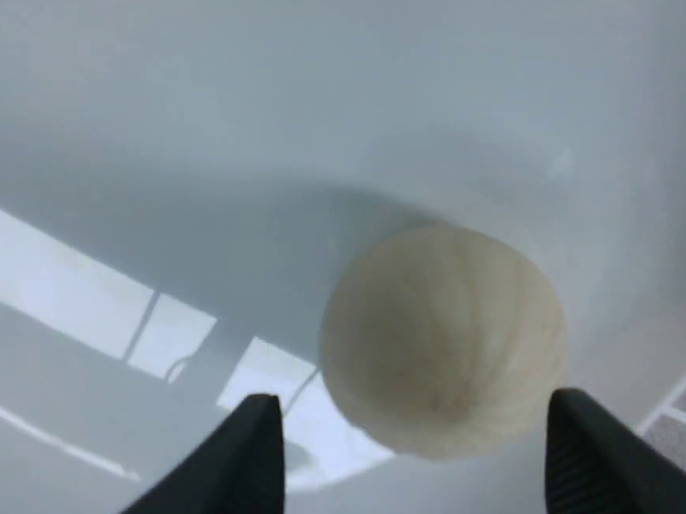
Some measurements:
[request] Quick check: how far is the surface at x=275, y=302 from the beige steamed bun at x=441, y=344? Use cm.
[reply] 5.5
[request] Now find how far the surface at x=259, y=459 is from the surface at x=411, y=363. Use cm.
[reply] 4.7
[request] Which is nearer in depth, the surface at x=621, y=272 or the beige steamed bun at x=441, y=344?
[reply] beige steamed bun at x=441, y=344
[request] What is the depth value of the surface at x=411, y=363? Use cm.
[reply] 14.0
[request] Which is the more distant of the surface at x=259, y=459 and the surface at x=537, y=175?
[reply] surface at x=537, y=175
